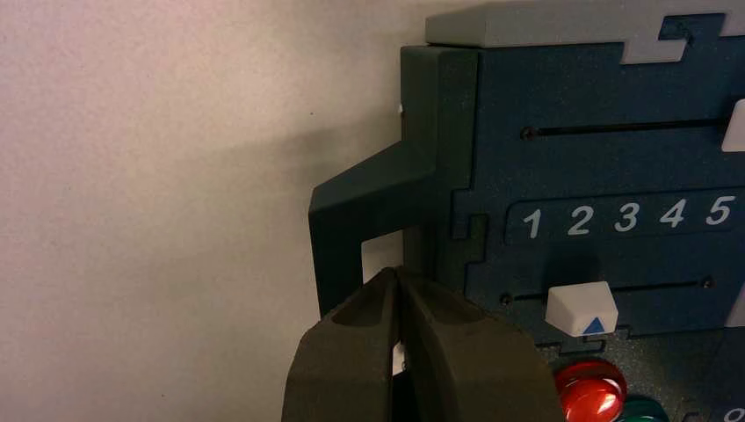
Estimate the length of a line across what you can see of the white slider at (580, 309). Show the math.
Physical span ~ 1.5 cm
Edges: (578, 284), (583, 336)
Span in pixels = sqrt((583 - 578)**2 + (336 - 284)**2) = 52 px
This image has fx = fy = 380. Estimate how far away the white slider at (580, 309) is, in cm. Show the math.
Distance = focal length * physical span / span in pixels = 380 * 1.5 / 52 = 11.0 cm
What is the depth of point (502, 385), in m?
0.069
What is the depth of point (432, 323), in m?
0.090
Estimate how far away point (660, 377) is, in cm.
13.8
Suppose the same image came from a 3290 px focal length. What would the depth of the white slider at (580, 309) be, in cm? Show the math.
Distance = focal length * physical span / span in pixels = 3290 * 1.5 / 52 = 94.9 cm
